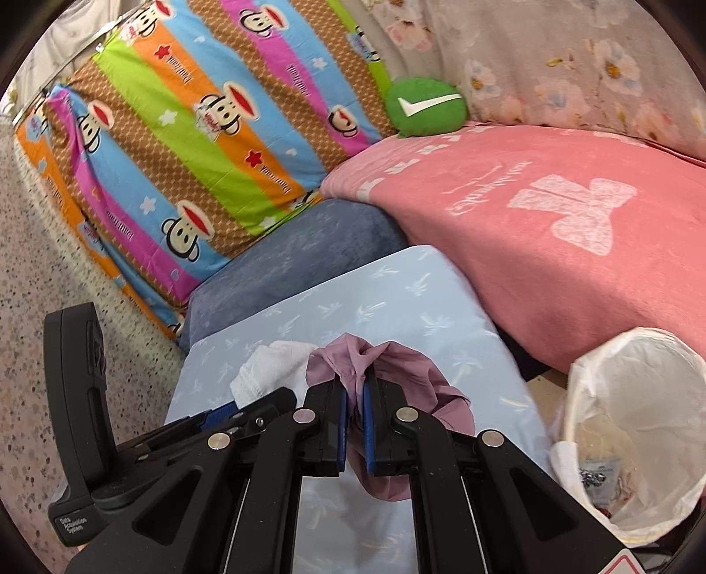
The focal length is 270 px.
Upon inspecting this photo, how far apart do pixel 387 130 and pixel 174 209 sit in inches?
37.14

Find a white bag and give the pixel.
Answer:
(636,424)

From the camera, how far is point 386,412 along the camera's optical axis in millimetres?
81

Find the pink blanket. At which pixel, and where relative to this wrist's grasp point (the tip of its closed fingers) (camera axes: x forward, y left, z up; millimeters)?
(552, 247), offset (187, -284, 107)

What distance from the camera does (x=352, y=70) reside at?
0.849 meters

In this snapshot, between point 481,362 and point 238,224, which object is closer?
point 481,362

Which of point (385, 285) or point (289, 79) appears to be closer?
point (385, 285)

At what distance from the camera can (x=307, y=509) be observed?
0.801ft

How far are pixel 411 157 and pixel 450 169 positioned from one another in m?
0.234

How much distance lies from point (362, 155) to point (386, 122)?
0.228 meters

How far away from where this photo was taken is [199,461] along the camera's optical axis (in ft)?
0.171

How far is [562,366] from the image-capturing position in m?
0.360

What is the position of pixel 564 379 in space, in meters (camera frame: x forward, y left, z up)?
(0.403, -0.411, -0.161)

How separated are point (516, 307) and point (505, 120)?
87.1 centimetres

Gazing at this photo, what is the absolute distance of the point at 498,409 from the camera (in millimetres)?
247

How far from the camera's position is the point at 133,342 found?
72.4 cm

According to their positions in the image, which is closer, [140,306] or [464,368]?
[464,368]

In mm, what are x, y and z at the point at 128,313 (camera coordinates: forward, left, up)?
(724, 806, -60)

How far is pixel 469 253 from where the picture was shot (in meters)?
0.491
